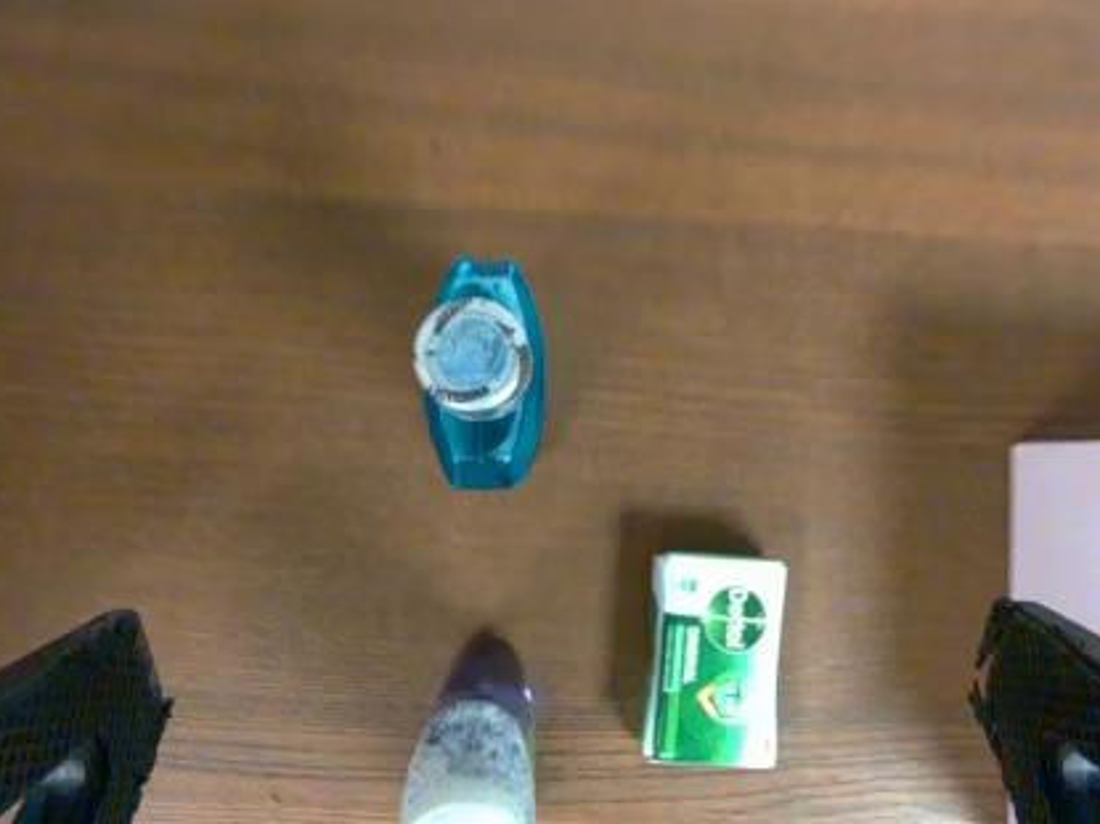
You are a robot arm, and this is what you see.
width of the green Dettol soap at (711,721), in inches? 2.1
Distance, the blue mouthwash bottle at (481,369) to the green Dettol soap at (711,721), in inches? 8.5
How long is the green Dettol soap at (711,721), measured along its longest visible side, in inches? 3.4
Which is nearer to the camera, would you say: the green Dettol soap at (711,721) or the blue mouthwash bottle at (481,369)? blue mouthwash bottle
